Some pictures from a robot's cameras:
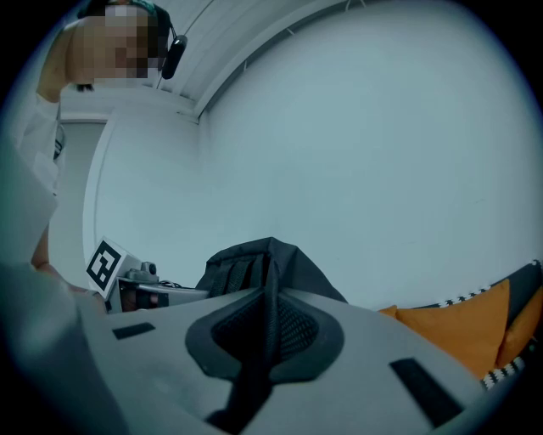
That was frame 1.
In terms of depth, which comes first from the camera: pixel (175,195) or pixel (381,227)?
pixel (381,227)

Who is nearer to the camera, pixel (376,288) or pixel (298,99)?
pixel (376,288)

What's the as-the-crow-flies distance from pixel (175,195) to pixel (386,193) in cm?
approximately 133.7cm

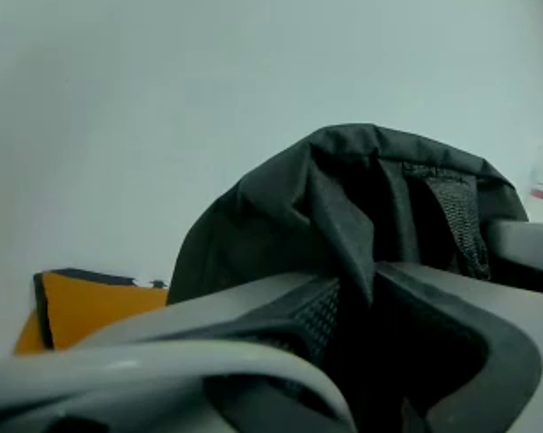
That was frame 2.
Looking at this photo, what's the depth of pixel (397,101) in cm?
approximately 65.6cm

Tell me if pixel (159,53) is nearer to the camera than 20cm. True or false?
false

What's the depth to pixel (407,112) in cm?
approximately 68.1cm

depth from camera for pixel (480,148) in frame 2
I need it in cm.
approximately 88.2cm

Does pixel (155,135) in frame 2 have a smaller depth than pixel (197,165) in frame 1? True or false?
true

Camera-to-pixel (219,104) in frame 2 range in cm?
approximately 52.9cm

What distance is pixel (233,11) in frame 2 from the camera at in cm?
approximately 44.7cm

